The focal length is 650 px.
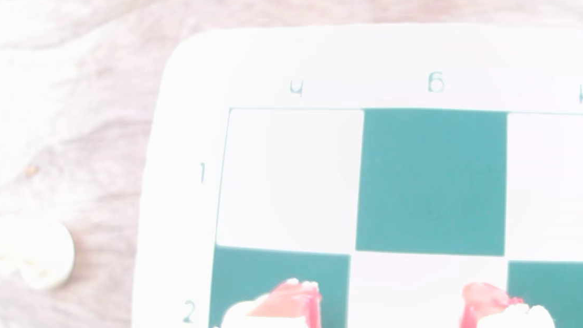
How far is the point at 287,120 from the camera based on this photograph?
0.173m

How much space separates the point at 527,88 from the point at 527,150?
0.055ft

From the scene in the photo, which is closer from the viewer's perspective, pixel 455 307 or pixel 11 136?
pixel 455 307

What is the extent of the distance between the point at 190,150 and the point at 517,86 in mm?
90

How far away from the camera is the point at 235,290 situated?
0.544ft

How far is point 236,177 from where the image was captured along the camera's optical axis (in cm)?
17.4

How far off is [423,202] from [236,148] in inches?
2.07

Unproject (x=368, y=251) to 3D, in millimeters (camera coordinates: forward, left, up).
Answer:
(159, -19, -22)

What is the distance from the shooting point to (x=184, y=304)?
16.9 centimetres

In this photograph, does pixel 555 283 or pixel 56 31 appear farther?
pixel 56 31

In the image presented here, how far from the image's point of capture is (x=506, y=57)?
0.161 meters

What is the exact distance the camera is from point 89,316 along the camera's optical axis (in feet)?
0.582

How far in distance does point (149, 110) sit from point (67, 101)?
0.114ft

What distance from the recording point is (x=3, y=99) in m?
0.209

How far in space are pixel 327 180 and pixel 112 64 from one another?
3.25 inches

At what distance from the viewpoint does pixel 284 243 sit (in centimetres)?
16.5

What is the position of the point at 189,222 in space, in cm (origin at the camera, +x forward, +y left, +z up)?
(17.5, 2.8, -1.6)

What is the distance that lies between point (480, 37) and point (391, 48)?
24 mm

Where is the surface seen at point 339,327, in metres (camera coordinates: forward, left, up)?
(0.156, -0.011, -0.040)

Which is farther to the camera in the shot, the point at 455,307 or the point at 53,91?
the point at 53,91

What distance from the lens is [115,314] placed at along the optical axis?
0.175 m
